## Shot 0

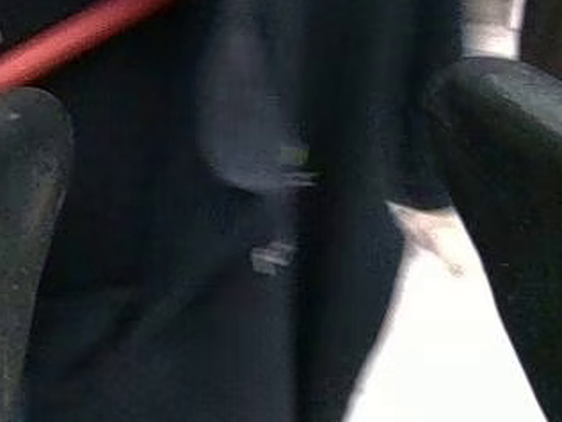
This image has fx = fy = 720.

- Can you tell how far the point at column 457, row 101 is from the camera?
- about 96 millimeters
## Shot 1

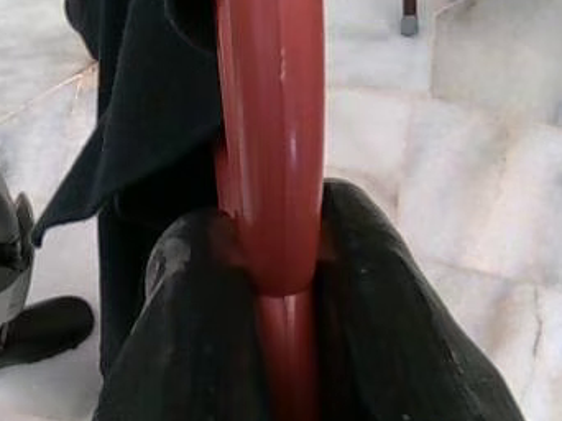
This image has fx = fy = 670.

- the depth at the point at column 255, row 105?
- about 64 millimeters
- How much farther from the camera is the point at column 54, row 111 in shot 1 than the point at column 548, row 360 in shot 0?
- 856 millimeters
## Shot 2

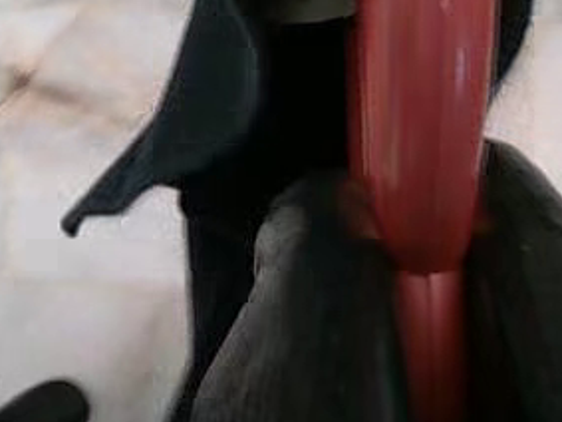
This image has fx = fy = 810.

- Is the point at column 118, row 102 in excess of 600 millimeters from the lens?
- yes
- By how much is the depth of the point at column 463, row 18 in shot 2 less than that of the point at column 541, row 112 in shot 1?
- 981 millimeters
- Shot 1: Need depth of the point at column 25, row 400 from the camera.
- about 749 millimeters
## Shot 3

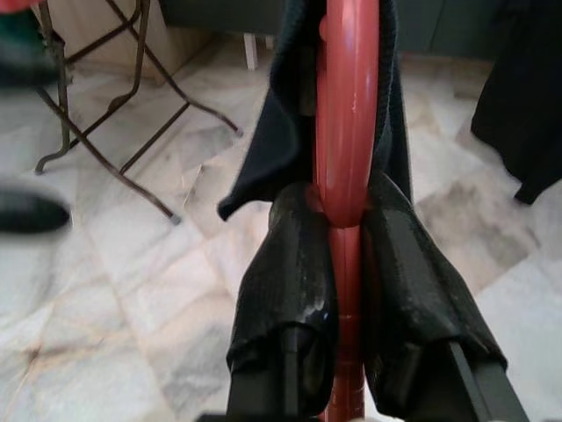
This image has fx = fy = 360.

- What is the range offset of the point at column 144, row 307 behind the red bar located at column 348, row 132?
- about 842 millimeters
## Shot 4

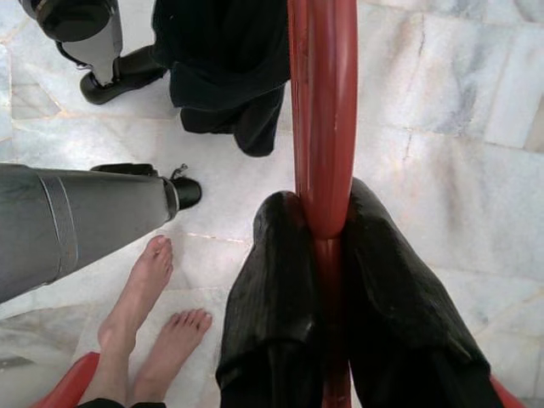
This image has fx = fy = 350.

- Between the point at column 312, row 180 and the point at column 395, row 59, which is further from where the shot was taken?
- the point at column 395, row 59
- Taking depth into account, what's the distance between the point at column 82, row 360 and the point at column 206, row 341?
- about 260 millimeters
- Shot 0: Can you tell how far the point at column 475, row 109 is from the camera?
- about 91 millimeters
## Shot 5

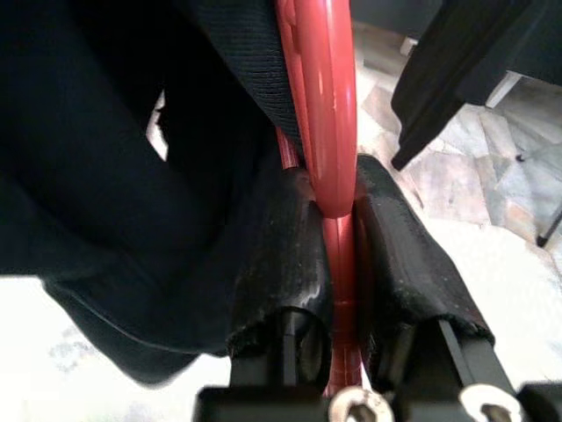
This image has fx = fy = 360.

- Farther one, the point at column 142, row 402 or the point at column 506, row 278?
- the point at column 506, row 278
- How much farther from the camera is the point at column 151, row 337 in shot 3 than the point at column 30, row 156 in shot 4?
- 163 millimeters
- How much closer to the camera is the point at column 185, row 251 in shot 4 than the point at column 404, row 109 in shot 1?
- 253 millimeters
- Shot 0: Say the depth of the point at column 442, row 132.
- about 101 millimeters
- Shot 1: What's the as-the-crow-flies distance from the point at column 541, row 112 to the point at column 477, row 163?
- about 144 millimeters
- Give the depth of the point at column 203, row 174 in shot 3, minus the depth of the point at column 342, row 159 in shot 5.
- 1146 millimeters
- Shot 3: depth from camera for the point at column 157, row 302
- about 914 millimeters
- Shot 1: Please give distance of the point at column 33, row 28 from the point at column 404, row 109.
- about 566 millimeters
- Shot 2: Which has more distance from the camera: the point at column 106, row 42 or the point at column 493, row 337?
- the point at column 106, row 42
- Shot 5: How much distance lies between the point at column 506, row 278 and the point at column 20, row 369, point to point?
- about 1207 millimeters
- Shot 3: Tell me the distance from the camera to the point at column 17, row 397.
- about 783 millimeters
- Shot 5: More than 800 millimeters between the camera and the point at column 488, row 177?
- yes
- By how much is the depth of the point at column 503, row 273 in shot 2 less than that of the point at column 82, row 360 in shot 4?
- 660 millimeters
